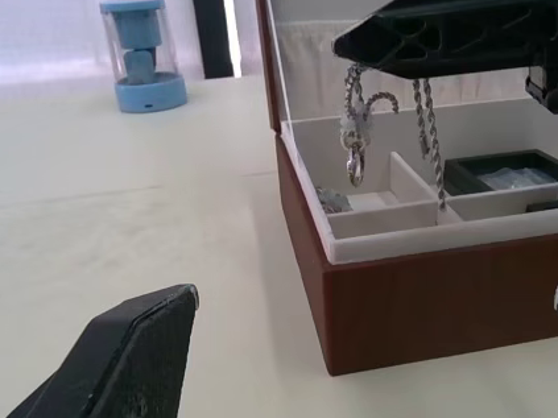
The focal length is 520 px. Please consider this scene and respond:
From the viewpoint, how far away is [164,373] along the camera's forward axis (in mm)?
82

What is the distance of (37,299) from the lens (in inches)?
10.76

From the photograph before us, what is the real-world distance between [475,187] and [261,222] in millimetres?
131

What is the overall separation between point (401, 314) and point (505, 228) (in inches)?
1.95

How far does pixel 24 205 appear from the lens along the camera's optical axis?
1.295 ft

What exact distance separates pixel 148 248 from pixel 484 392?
20.6 cm

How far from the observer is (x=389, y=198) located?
0.326 metres

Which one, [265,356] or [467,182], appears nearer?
[265,356]

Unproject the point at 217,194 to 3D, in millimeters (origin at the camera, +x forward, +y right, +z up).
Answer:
(376, -43, 10)

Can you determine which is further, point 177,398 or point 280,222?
point 280,222

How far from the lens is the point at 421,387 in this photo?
18.7 cm

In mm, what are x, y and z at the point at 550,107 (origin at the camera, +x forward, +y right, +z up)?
(173, 93, 35)

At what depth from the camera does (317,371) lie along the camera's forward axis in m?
0.202

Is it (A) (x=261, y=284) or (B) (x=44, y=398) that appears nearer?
(B) (x=44, y=398)

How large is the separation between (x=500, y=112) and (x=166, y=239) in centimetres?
22.7

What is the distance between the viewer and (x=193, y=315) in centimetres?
9.8

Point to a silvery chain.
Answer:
[428, 135]

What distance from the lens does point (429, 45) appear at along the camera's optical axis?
0.569 feet
